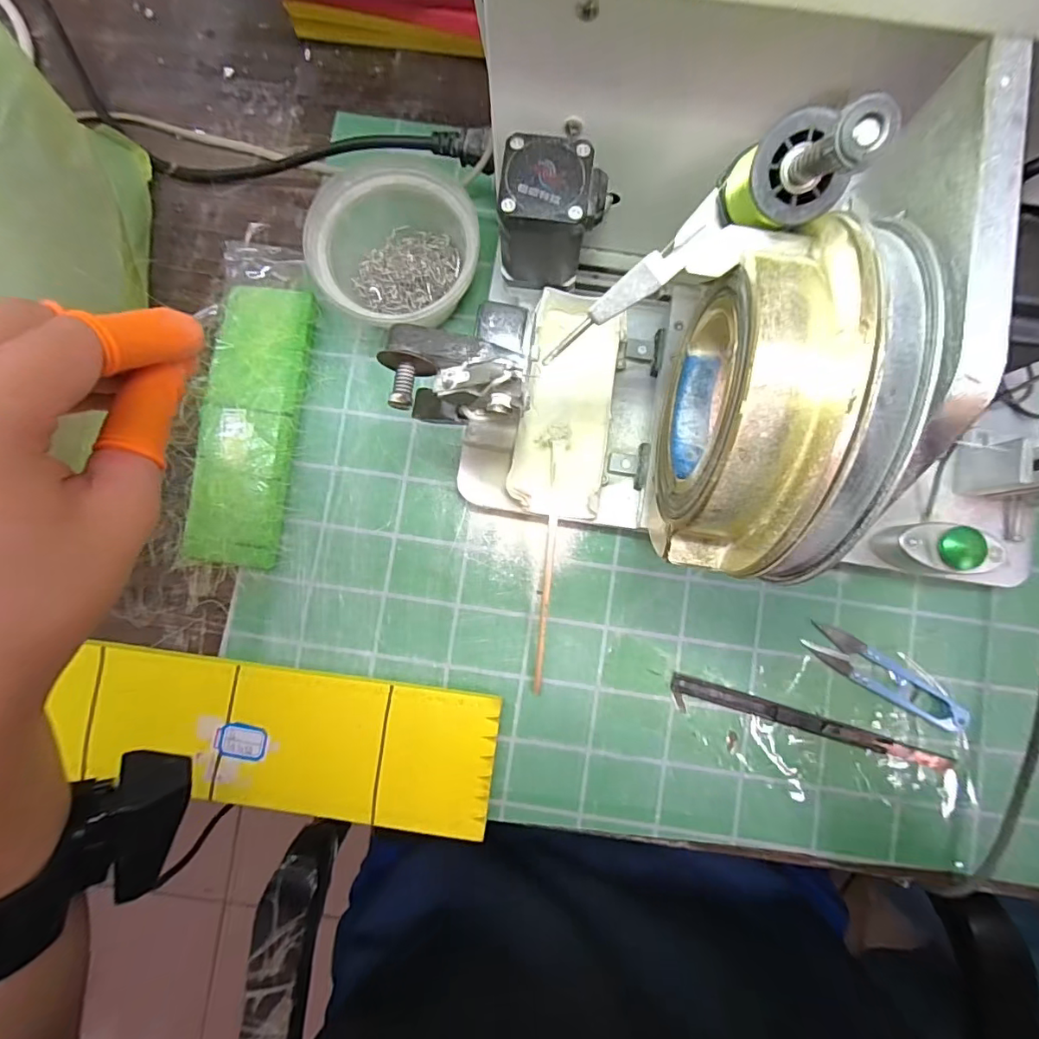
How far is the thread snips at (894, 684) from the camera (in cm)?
31.0
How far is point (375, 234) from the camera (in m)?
0.29
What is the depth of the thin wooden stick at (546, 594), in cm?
31.1
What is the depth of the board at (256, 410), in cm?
32.6
